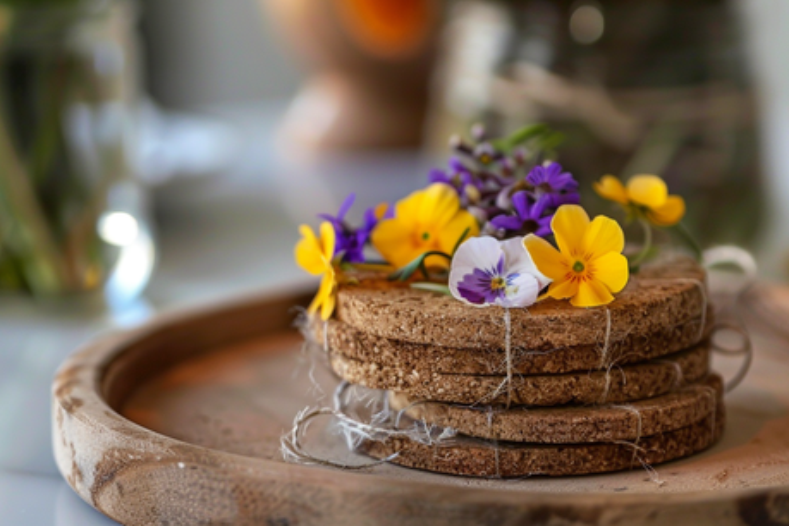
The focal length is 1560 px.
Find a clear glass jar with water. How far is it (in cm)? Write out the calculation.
Location: (28, 145)
Endpoints: (14, 4), (45, 296)
Span in pixels = sqrt((45 - 14)^2 + (296 - 4)^2) = 294 px
True span ≈ 11.2 cm
Depth = focal length * true span / span in pixels = 1560 * 11.2 / 294 = 59.4 cm
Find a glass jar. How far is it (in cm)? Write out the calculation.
Location: (616, 91)
Endpoints: (447, 30), (757, 146)
Span in pixels = sqrt((757 - 447)^2 + (146 - 30)^2) = 331 px
True span ≈ 13.7 cm
Depth = focal length * true span / span in pixels = 1560 * 13.7 / 331 = 64.6 cm
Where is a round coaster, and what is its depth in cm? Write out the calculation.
Location: (495, 356)
Endpoints: (313, 342), (712, 329)
Span in pixels = sqrt((712 - 313)^2 + (342 - 329)^2) = 399 px
True span ≈ 10.1 cm
Depth = focal length * true span / span in pixels = 1560 * 10.1 / 399 = 39.5 cm
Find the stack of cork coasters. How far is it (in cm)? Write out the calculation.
Location: (533, 375)
Endpoints: (330, 365), (719, 382)
Span in pixels = sqrt((719 - 330)^2 + (382 - 365)^2) = 389 px
True span ≈ 9.8 cm
Depth = focal length * true span / span in pixels = 1560 * 9.8 / 389 = 39.3 cm
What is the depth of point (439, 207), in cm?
42.2
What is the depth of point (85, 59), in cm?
60.3
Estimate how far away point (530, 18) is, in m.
0.655
